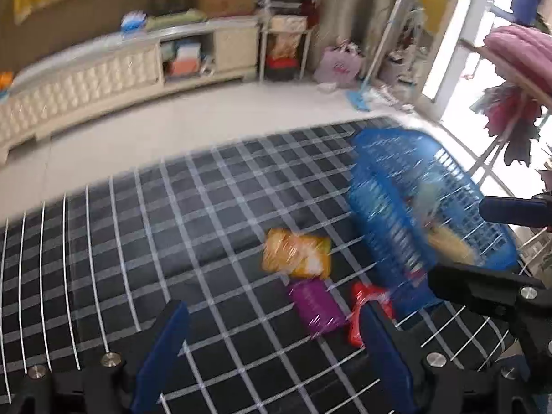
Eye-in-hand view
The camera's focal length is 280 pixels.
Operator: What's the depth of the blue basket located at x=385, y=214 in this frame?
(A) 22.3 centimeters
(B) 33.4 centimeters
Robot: B
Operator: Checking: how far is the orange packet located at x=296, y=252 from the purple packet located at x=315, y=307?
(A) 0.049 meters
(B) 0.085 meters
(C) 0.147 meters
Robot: B
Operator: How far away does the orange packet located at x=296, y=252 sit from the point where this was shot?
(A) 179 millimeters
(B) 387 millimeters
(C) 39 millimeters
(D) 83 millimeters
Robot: B
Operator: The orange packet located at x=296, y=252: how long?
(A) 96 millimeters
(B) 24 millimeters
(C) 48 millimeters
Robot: A
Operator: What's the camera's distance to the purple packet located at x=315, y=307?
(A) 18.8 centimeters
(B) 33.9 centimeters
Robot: B
